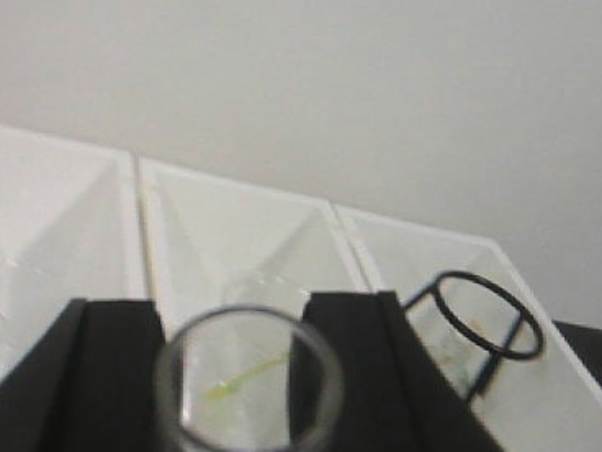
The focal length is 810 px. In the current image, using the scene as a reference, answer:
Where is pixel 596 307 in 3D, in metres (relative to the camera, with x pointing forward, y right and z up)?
(0.874, 0.299, -0.081)

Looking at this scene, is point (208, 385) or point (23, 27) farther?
point (23, 27)

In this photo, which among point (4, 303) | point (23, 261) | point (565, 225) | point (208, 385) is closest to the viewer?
point (208, 385)

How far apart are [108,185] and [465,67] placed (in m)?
0.300

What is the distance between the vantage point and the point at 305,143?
0.655 meters

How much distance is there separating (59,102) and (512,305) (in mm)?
354

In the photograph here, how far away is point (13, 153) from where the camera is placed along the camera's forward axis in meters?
0.531

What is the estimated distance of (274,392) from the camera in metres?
0.107

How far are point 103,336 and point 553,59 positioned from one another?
0.622 meters

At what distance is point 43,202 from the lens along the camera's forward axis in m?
0.554

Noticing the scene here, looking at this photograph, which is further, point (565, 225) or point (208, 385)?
point (565, 225)

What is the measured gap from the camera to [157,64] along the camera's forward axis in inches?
22.80

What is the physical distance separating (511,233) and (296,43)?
30.2 cm

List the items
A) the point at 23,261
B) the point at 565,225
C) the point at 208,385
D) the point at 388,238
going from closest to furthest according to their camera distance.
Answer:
the point at 208,385
the point at 23,261
the point at 388,238
the point at 565,225

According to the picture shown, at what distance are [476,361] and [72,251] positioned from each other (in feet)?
0.930

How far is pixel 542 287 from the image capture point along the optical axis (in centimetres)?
83.5

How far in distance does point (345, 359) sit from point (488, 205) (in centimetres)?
66.5

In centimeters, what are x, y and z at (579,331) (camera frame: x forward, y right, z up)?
(87.3, 28.2, -10.6)

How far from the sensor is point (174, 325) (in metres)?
0.508

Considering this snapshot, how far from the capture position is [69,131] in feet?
1.949

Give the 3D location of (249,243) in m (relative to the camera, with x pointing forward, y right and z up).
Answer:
(0.616, -0.040, -0.014)

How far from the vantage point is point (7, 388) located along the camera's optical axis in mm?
90

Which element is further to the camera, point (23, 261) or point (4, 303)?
point (23, 261)
